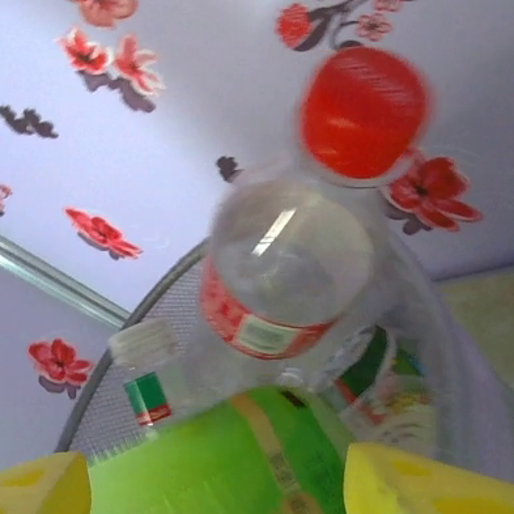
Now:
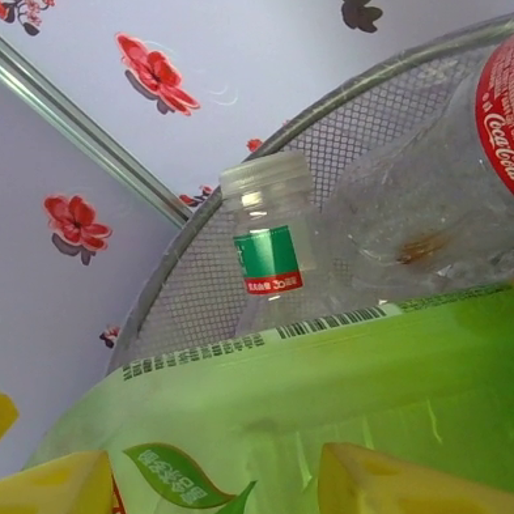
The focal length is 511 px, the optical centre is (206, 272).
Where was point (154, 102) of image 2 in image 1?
[107, 252]
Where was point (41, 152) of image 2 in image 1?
[20, 306]
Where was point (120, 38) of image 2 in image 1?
[68, 210]
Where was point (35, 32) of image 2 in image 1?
[2, 213]
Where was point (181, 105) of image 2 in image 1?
[128, 252]
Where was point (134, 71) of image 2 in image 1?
[84, 231]
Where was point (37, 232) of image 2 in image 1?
[22, 375]
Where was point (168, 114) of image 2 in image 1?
[119, 260]
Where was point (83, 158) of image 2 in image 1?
[58, 305]
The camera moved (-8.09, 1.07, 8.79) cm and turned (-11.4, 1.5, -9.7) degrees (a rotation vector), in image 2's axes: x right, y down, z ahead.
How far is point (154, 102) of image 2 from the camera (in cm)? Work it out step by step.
Match in image 1: (107, 252)
Lens distortion: small
Without the rotation = (107, 252) rotated by (11.4, -1.5, 9.7) degrees = (103, 130)
Shift in x = 103 − 154 = -51 px
Pixels from centre = 103 − 206 = -103 px
Depth = (focal length × move right − pixels from centre × move ahead) ÷ shift = (511 × (-8.09) − (-103) × 8.79) ÷ (-51) = (-4133.99 − (-905.37)) ÷ (-51) = -3228.62 ÷ (-51) = 63.3 cm
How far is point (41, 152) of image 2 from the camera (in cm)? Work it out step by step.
Match in image 1: (20, 306)
Lens distortion: small
Without the rotation = (20, 306) rotated by (11.4, -1.5, 9.7) degrees = (8, 170)
Shift in x = 8 − 41 = -33 px
Pixels from centre = 8 − 206 = -198 px
Depth = (focal length × move right − pixels from centre × move ahead) ÷ shift = (511 × (-8.09) − (-198) × 8.79) ÷ (-33) = (-4133.99 − (-1740.42)) ÷ (-33) = -2393.57 ÷ (-33) = 72.5 cm
